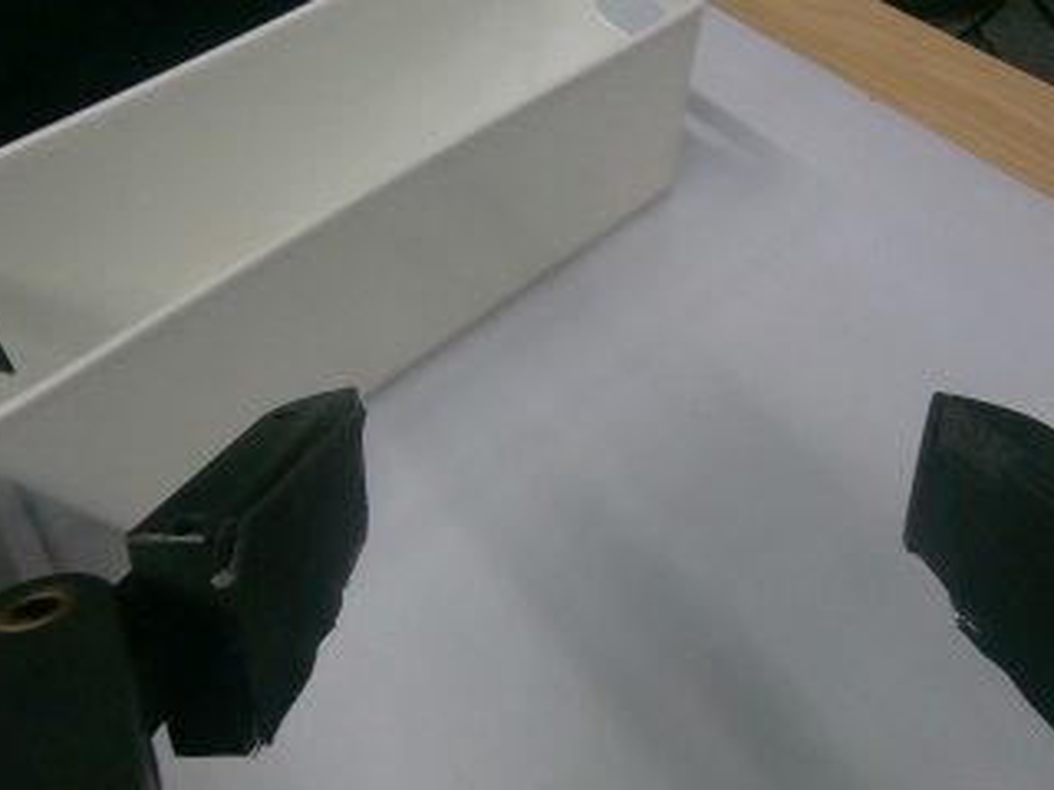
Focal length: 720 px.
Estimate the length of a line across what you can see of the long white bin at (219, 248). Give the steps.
Real size ≈ 12.5 cm
Edge pixels: (217, 52), (372, 386)
Size in pixels = √((372 - 217)² + (386 - 52)²) = 368 px
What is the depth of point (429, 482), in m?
0.262
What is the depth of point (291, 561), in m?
0.073
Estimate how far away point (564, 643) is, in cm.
23.2
